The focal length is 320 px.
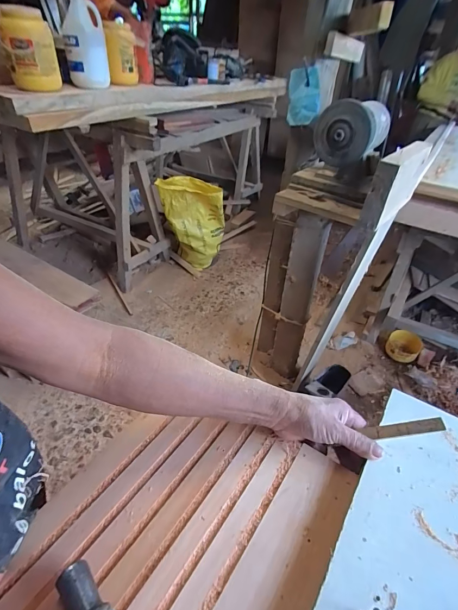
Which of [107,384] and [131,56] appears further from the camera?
[131,56]

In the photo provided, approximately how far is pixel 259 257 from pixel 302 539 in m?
2.025

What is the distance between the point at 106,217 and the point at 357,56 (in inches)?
78.72

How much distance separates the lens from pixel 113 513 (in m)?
0.340

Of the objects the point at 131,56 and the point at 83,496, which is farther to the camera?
the point at 131,56

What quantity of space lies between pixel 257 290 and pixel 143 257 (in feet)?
2.327

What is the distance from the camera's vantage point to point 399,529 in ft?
1.048

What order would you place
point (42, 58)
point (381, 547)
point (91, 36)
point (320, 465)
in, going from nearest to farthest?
point (381, 547) → point (320, 465) → point (42, 58) → point (91, 36)

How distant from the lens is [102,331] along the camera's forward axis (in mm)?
339

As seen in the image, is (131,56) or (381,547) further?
(131,56)

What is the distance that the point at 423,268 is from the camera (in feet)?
6.579

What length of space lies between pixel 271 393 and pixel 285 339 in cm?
108.0

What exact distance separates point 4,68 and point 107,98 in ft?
1.145

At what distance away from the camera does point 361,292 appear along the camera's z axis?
2.245m

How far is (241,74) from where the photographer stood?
2.228m

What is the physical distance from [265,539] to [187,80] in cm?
196.8

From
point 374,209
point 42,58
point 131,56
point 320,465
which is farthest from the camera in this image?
point 131,56

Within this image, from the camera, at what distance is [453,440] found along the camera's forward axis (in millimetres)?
401

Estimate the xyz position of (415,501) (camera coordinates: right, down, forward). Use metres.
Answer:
(0.202, 0.213, 0.342)

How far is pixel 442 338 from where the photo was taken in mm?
1792

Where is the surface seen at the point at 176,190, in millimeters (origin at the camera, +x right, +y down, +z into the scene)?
(-287, -620, 1796)

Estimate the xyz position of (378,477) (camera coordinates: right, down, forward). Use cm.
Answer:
(17.0, 19.6, 36.1)

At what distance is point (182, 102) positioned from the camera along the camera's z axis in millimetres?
1590
